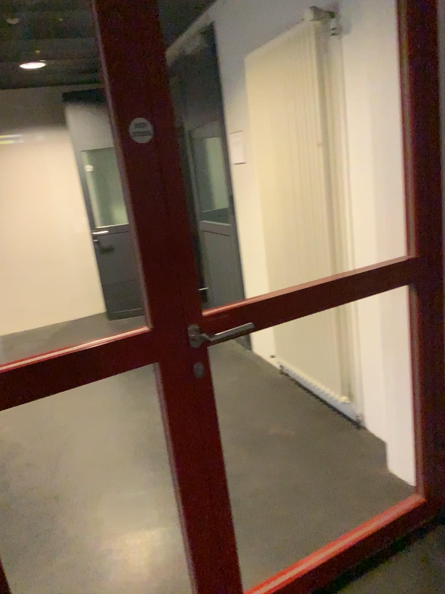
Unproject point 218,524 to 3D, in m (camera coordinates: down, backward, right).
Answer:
(0.69, -1.46, -0.01)

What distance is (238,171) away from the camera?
3576mm

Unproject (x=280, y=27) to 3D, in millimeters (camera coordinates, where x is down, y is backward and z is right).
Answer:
(-1332, -2498, 299)

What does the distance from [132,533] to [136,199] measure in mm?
1601

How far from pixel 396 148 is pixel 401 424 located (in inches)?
47.2

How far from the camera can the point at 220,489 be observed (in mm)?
1462

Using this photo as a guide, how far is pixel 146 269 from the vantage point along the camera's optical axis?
1.27m

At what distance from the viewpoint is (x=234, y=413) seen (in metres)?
3.09

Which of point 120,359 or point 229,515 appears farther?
point 229,515

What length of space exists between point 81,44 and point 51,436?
2.79 m

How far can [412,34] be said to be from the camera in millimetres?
1680

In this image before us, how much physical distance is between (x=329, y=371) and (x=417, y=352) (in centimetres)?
107

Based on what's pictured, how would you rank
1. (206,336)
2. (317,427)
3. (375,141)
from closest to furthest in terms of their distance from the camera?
(206,336) → (375,141) → (317,427)

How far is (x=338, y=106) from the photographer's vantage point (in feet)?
7.65

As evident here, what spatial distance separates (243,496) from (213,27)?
3080 millimetres

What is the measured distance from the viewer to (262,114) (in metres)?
2.92

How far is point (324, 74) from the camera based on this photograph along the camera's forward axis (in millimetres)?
2340

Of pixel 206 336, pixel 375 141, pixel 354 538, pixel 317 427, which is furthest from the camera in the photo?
pixel 317 427

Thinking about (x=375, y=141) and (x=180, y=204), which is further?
(x=375, y=141)

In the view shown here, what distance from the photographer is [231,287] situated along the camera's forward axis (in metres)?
4.20

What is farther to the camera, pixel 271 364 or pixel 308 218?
pixel 271 364

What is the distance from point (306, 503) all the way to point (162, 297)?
1397mm

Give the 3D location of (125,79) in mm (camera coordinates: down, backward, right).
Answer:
(-502, -1168, -229)
